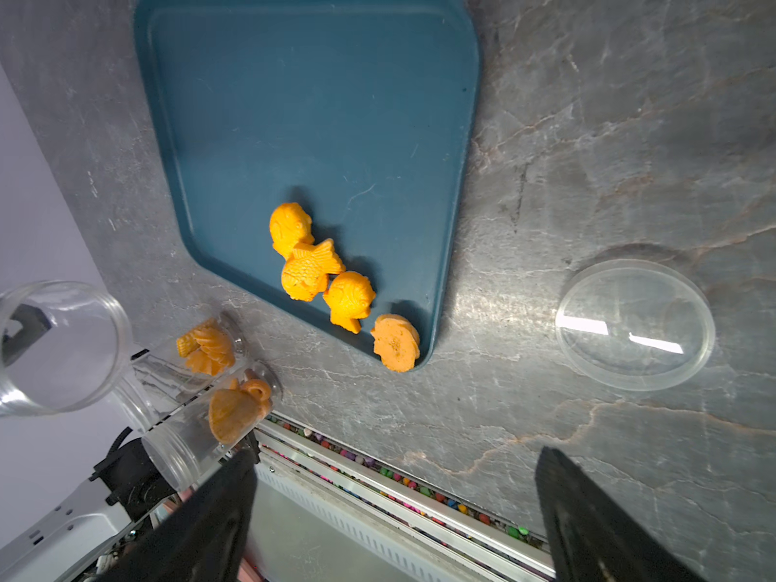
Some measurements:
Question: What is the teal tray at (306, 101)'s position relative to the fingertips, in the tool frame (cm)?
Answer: left 6.3 centimetres, up 9.2 centimetres and forward 18.8 centimetres

